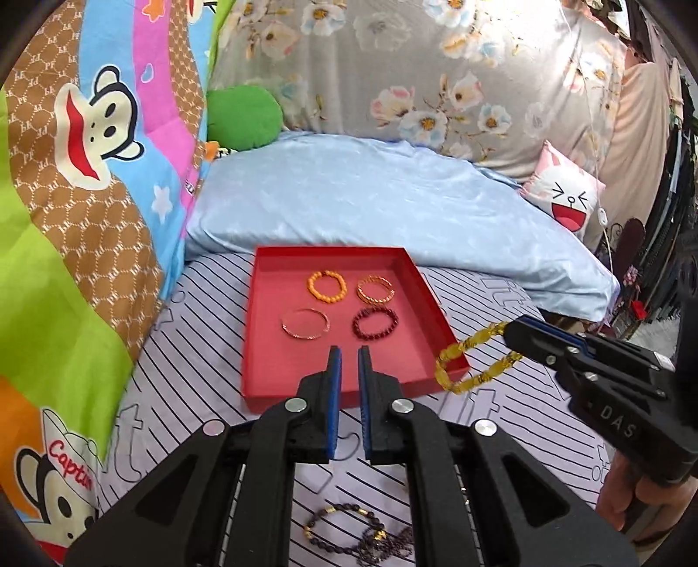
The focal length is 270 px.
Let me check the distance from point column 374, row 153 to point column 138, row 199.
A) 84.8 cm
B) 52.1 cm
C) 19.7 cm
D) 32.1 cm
A
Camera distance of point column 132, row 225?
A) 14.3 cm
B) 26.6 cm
B
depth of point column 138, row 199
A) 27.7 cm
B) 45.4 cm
A
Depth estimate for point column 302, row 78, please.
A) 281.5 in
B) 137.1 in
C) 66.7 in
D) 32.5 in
D
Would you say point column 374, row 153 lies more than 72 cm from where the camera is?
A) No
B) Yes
B
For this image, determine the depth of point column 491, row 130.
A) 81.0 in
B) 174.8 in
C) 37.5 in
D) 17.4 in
C
